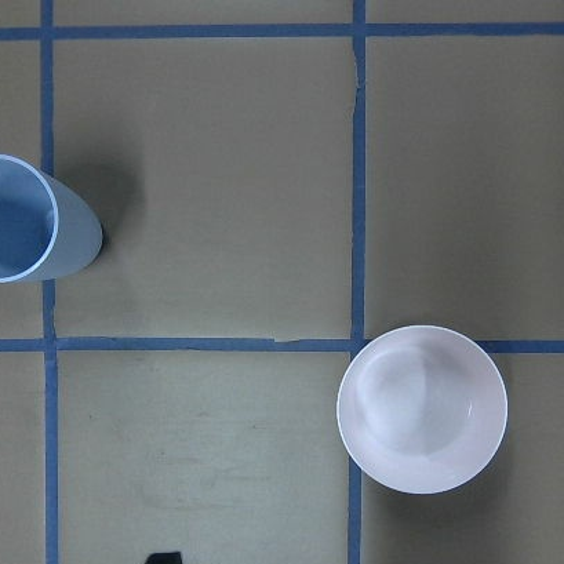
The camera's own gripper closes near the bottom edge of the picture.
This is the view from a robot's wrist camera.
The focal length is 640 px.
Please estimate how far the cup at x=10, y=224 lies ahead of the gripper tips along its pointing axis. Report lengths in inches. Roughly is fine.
About 13 in.
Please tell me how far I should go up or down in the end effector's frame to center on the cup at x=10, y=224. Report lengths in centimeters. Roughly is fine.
Up 10 cm.
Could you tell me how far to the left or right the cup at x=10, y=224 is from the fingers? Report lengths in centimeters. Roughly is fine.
Left 25 cm.
